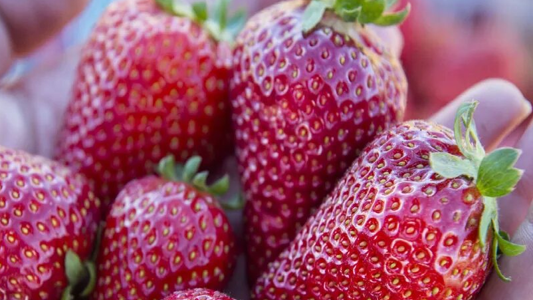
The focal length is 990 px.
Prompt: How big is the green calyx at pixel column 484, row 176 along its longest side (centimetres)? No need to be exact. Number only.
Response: 3

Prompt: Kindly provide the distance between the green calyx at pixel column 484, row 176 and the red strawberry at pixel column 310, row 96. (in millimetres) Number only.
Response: 43

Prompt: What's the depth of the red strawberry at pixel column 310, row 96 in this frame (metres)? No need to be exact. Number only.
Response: 0.21

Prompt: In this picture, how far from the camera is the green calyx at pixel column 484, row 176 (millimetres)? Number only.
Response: 180

